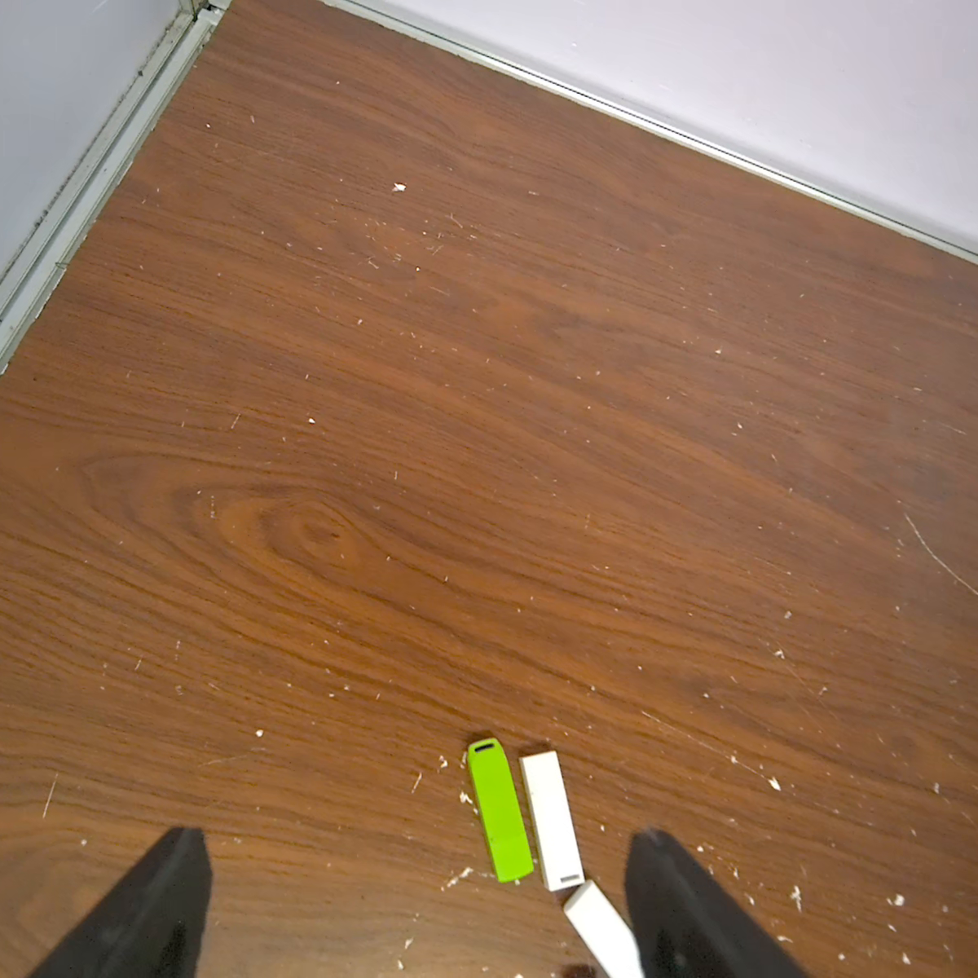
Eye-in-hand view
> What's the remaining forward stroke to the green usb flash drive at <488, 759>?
123mm
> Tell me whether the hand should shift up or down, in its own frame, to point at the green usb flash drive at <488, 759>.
down
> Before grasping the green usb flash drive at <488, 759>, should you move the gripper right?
yes
